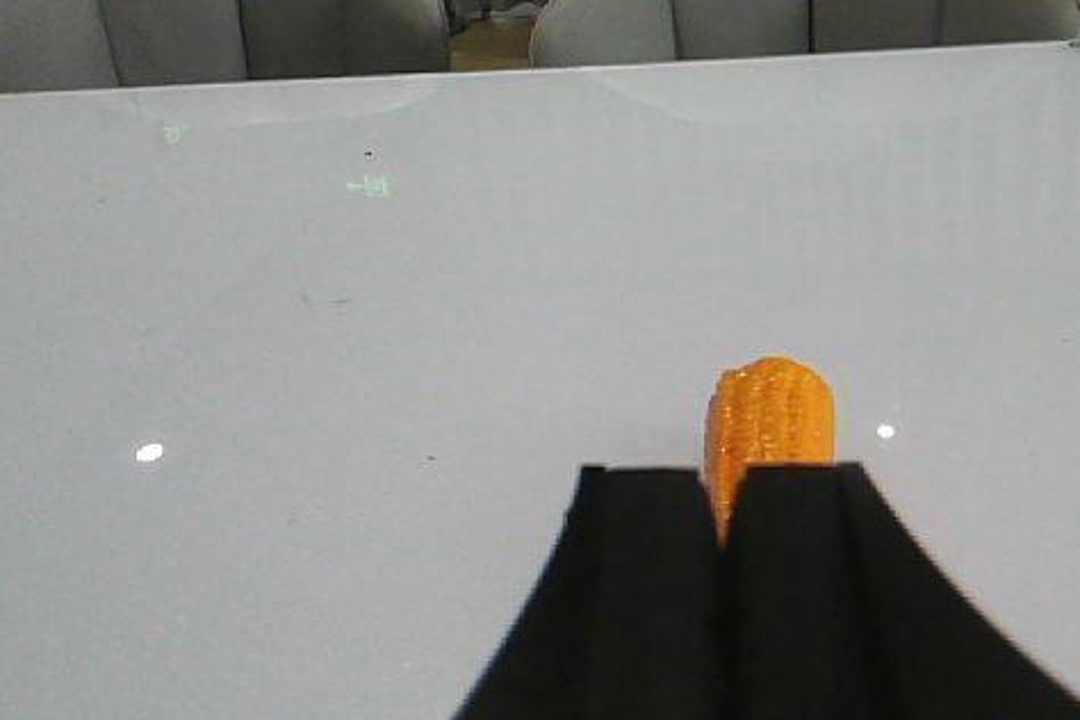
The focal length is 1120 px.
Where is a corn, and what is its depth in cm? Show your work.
Position in the image: (773, 418)
Endpoints: (705, 448), (835, 448)
Apparent span = 835 - 705 = 130 px
Actual span ≈ 4.4 cm
Distance = focal length × actual span / apparent span = 1120 × 4.4 / 130 = 37.9 cm
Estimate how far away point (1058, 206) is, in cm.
61.7
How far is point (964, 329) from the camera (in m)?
0.507
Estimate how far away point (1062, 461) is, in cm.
41.8
